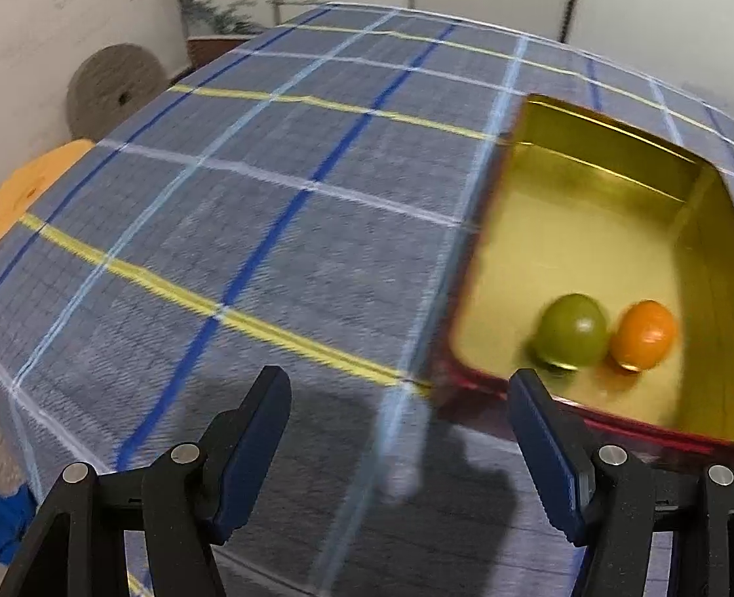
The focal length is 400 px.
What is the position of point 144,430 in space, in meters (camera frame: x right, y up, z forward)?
(-0.109, -0.066, 0.168)

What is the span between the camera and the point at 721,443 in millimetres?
108

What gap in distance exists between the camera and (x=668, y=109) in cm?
36.5

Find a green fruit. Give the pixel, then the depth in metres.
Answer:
(573, 330), 0.163 metres

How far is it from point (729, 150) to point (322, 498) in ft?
1.846

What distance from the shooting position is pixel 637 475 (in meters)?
0.061

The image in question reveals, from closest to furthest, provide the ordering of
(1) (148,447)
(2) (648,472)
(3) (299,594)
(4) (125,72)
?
1. (2) (648,472)
2. (3) (299,594)
3. (1) (148,447)
4. (4) (125,72)

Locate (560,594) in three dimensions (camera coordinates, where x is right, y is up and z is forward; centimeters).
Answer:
(7.7, -12.7, 12.1)

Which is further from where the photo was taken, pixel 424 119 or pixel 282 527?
pixel 424 119

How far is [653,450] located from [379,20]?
1.965 feet

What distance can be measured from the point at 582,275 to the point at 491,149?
0.130 m

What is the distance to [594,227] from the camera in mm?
240

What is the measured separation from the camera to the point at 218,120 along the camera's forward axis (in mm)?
323

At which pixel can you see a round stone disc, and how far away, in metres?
[115,89], 1.122 metres

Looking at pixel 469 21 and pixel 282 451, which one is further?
pixel 469 21

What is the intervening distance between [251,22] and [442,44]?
44.97 inches

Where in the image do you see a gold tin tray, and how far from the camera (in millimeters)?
(717, 224), 210 millimeters

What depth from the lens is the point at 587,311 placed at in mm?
163

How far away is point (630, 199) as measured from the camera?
257mm

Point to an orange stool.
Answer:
[25, 197]

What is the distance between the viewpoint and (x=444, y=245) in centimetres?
23.3
